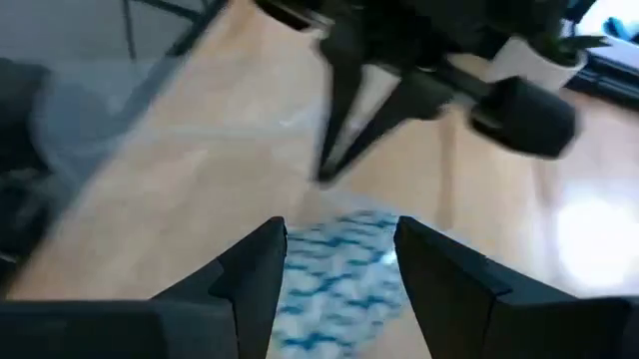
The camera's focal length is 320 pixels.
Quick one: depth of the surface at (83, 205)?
20.2 cm

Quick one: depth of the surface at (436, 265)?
7.7 cm

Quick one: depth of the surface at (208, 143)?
23.8 cm

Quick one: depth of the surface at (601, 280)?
26.2 cm

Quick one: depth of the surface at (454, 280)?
7.0 cm

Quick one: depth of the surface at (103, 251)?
19.1 cm

